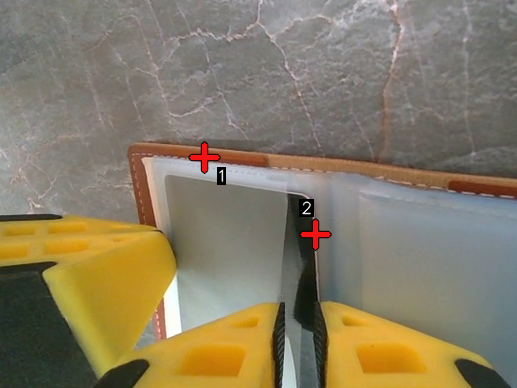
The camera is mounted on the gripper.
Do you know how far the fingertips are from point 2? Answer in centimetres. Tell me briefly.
Close to 2.2cm.
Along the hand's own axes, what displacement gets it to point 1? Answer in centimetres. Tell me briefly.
Roughly 2.8cm left, 3.1cm up and 3.1cm forward.
